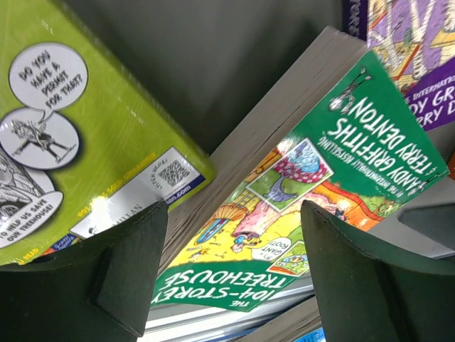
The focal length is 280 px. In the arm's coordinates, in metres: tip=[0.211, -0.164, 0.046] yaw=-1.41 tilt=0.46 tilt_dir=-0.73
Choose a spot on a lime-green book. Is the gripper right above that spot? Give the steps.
Lime-green book: at (92, 151)
Where the gripper would land: (232, 207)
Gap right in the image ≈ -0.058 m
Gap up in the image ≈ 0.044 m
Image right, in the arm's axes = (cos(yaw), sin(yaw)) = (cos(-1.41), sin(-1.41)) = (0.160, -0.987)
Image up, in the arm's axes = (-sin(yaw), cos(yaw)) = (0.987, 0.160)
Move = gap right × image right + gap up × image up = -0.058 × (0.160, -0.987) + 0.044 × (0.987, 0.160) = (0.034, 0.064) m
Goal = tip + move = (0.211, -0.164) + (0.034, 0.064) = (0.245, -0.100) m
Distance to move = √(0.034² + 0.064²) = 0.072 m
Lined up (within 0.02 m)? 0.072 ≥ 0.02, so no
